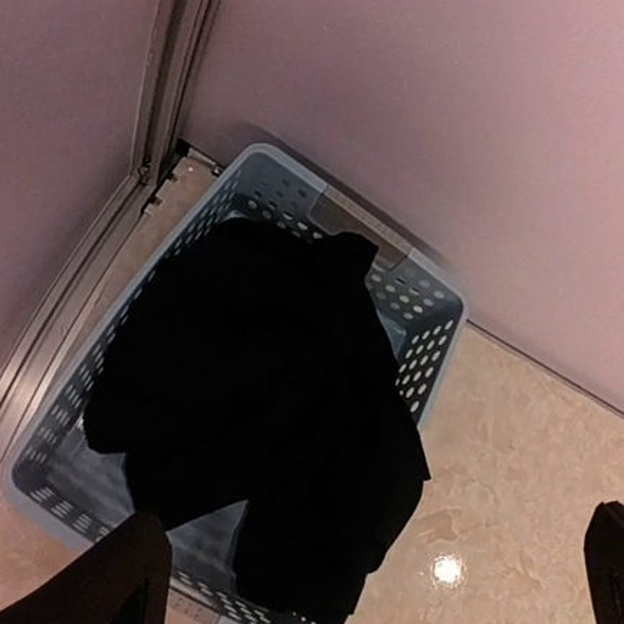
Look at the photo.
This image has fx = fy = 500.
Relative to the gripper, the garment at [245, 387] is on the left.
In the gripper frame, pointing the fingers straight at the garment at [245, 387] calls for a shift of 0.072 metres left and 0.089 metres down.
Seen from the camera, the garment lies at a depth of 0.286 metres.
